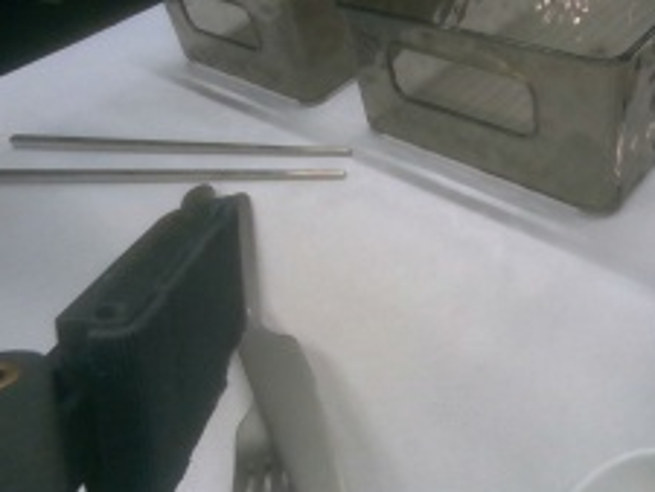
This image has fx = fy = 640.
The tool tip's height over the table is 118 millimeters.
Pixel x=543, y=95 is 56 millimeters above the table.
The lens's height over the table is 194 millimeters.
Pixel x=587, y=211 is 0 millimeters above the table.
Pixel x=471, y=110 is 30 millimeters above the table.
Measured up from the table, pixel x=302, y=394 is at 20 millimeters.
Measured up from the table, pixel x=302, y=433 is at 21 millimeters.
